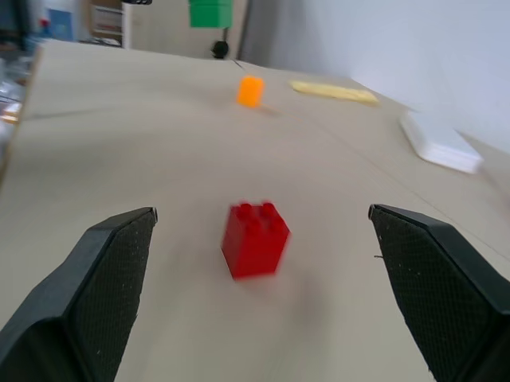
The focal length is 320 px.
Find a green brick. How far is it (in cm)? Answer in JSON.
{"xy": [204, 16], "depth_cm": 33.6}
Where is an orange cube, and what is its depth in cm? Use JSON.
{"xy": [252, 85], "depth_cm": 49.8}
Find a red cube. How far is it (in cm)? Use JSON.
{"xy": [257, 234], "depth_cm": 18.6}
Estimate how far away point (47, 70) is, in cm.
45.8
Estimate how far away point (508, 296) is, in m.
0.06
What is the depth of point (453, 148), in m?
0.46
